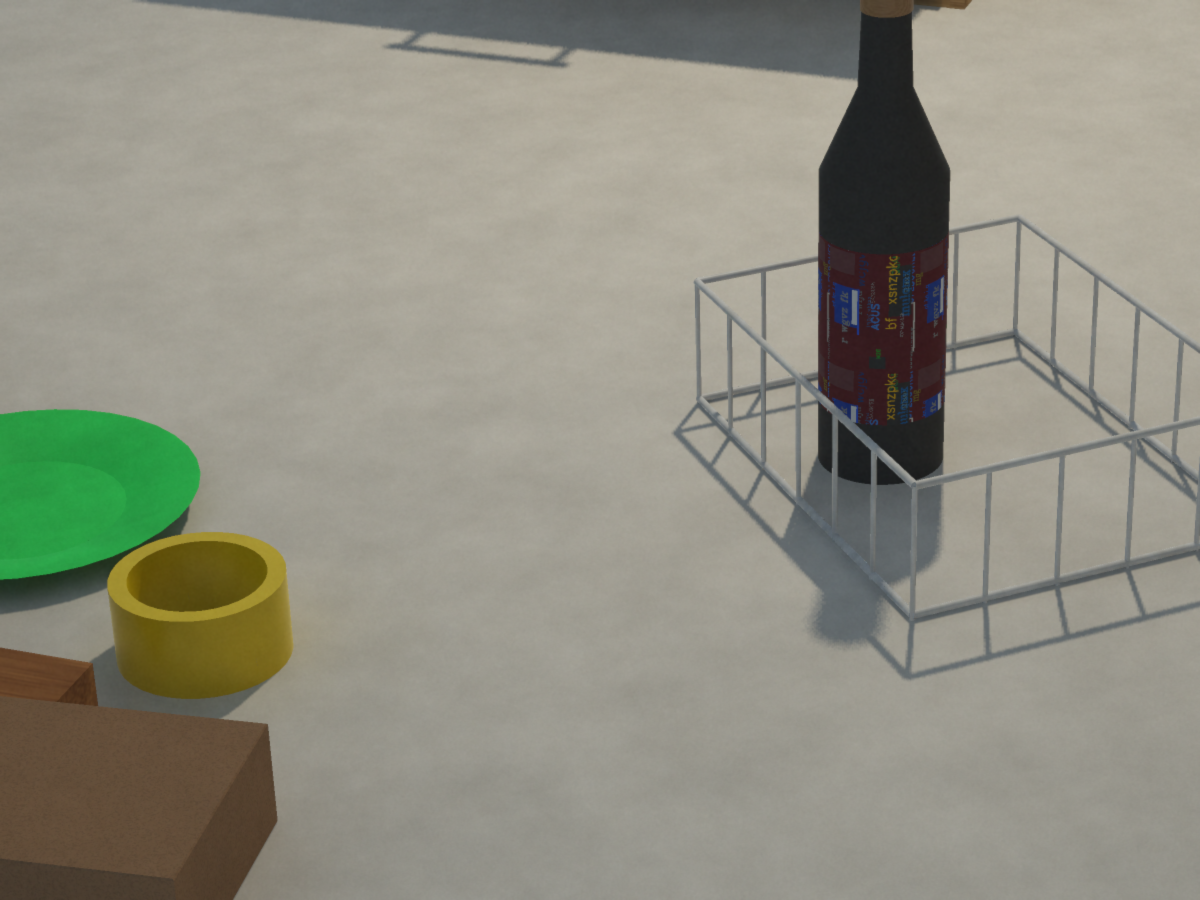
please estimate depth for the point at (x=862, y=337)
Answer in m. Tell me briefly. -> 1.72 meters, roughly.
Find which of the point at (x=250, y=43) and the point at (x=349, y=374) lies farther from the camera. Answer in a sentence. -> The point at (x=250, y=43) sits farther back.
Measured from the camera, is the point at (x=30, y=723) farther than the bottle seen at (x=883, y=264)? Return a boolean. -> False
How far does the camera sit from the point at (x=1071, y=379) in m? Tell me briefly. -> Looks like 1.87 meters.
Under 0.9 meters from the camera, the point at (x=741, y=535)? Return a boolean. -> False
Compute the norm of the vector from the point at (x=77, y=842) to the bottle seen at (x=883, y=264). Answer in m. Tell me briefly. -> Estimated: 0.60 meters.
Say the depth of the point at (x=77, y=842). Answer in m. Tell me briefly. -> Looks like 1.36 meters.
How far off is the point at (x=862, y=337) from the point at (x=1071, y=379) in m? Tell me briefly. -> roughly 0.21 meters
